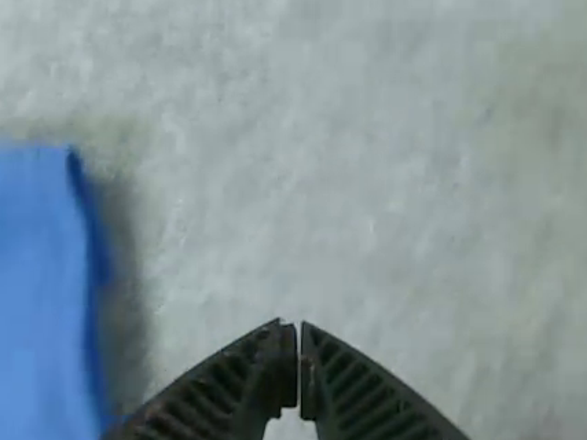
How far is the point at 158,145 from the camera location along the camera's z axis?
0.851 ft

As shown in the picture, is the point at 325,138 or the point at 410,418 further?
the point at 325,138

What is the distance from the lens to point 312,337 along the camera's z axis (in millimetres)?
128

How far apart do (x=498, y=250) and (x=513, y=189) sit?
0.027 m

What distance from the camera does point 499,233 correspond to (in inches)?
10.20

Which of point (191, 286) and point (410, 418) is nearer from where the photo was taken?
point (410, 418)

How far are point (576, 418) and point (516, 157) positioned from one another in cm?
11.6

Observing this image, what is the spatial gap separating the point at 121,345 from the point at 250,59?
128 millimetres

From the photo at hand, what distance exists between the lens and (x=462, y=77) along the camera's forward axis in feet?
0.853

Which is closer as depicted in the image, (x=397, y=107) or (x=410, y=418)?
(x=410, y=418)

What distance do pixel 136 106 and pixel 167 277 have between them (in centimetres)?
7.0

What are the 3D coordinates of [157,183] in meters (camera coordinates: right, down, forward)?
(-0.055, -0.015, 0.259)

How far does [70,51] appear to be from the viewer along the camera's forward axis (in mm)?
260

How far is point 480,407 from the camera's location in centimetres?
25.9

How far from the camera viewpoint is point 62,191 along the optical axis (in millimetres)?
238

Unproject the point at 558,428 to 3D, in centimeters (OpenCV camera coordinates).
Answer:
(11.4, 9.0, 25.9)

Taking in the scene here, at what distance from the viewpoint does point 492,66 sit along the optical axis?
0.854 ft

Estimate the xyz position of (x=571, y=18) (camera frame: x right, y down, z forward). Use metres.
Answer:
(0.116, -0.084, 0.260)

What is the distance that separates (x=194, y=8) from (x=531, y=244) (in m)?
0.169

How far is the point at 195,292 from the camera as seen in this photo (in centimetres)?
25.9
